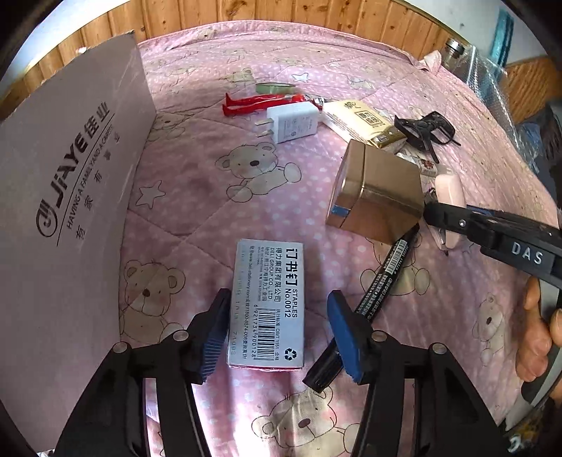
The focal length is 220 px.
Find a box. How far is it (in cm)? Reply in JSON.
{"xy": [266, 332], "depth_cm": 9.7}
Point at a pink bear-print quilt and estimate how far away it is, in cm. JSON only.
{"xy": [211, 184], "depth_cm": 15.6}
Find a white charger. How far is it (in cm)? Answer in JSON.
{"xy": [293, 121], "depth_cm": 16.6}
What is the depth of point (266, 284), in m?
0.108
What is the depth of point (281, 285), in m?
0.108
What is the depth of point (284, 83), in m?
0.227
